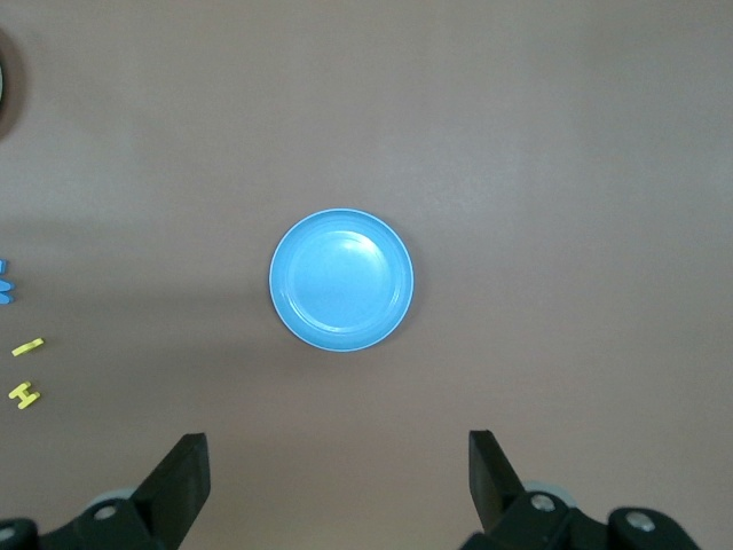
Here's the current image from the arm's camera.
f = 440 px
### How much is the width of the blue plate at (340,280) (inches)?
7.8

